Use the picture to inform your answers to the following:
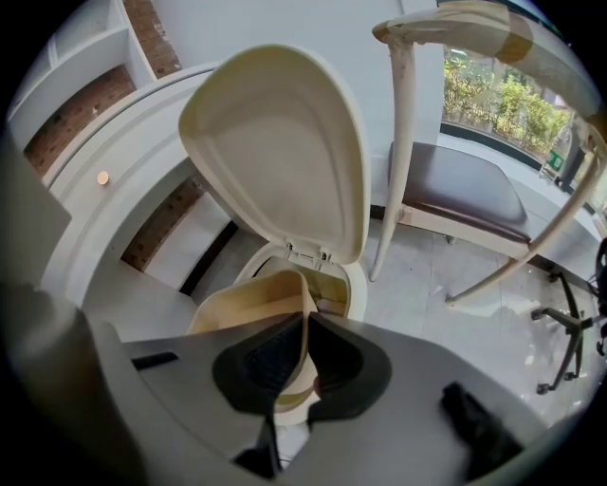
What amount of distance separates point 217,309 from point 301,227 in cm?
16.1

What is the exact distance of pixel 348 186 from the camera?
95 millimetres

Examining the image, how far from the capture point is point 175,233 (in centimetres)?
67.5

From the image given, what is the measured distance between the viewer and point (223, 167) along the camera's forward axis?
0.14 meters

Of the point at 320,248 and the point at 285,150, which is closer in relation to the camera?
the point at 285,150

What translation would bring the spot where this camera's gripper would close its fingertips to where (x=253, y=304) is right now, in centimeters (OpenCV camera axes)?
(-6.1, 2.8, 6.4)

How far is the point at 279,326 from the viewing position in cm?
8.4

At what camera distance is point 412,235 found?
61.2 cm

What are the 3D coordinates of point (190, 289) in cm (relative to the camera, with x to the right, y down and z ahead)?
(-77.7, 31.5, 77.5)

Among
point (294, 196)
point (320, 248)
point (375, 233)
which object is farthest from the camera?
point (375, 233)

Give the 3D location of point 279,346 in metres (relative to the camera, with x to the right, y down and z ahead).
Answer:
(-0.016, 0.062, 0.073)

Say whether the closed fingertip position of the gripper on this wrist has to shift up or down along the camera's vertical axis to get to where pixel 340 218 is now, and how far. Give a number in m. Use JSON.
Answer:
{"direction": "up", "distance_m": 0.076}

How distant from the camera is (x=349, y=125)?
0.05 meters

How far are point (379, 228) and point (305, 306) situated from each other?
2.343 feet

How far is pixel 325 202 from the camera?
0.13 meters

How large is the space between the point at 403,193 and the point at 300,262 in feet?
0.73

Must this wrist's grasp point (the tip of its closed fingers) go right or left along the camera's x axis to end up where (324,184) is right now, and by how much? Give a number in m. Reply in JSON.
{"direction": "right", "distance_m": 0.022}

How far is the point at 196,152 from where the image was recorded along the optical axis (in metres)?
0.12

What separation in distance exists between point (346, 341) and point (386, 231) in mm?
297

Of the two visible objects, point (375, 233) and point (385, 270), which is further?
point (375, 233)

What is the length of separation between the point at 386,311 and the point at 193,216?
1.14 metres

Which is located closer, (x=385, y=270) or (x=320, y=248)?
(x=320, y=248)

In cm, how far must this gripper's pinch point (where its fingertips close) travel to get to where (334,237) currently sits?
10.0

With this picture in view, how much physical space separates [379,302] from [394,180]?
47.2cm

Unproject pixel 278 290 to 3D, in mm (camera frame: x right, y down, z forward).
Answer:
(-33, 57, 159)

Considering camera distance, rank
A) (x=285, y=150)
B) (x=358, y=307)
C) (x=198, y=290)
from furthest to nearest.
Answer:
(x=198, y=290) > (x=358, y=307) > (x=285, y=150)

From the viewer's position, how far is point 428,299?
443mm
